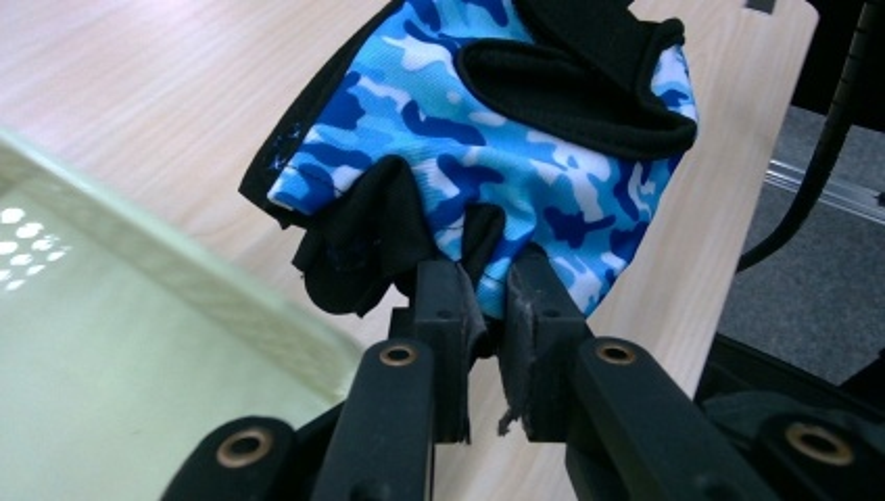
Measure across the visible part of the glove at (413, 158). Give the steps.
Actual size ≈ 9.4 cm
Edges: (255, 158), (679, 158)
Apparent size = 679 - 255 = 424 px
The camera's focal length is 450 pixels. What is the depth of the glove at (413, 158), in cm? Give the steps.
Depth = focal length × actual size / apparent size = 450 × 9.4 / 424 = 10.0 cm
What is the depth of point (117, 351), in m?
0.209
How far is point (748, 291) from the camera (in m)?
1.057
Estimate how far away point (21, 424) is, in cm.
19.2
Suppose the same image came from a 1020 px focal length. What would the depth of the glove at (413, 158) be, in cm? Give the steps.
Depth = focal length × actual size / apparent size = 1020 × 9.4 / 424 = 22.6 cm
